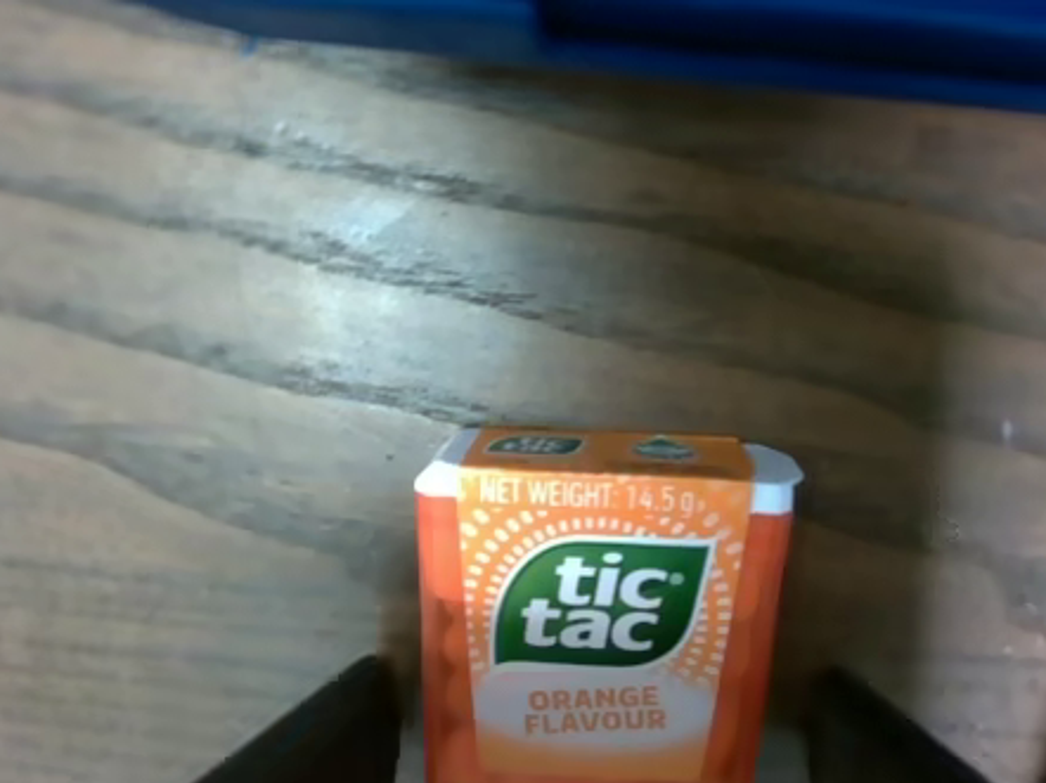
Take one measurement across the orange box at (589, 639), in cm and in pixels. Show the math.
Actual span ≈ 3.5 cm
Edge pixels: (424, 639), (770, 639)
Span in the image = 770 − 424 = 346 px
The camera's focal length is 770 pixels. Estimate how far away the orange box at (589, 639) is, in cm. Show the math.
Depth = focal length × actual span / span in the image = 770 × 3.5 / 346 = 7.8 cm
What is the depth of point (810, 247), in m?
0.086
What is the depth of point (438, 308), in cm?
8.9
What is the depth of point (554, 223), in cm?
8.6
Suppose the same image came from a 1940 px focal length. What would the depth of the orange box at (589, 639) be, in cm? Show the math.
Depth = focal length × actual span / span in the image = 1940 × 3.5 / 346 = 19.6 cm
